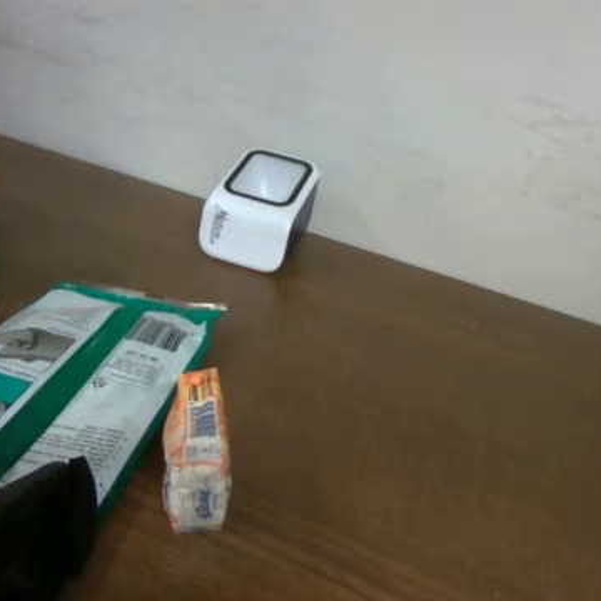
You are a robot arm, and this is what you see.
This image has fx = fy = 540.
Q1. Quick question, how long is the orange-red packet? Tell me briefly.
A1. About 0.083 metres, I think.

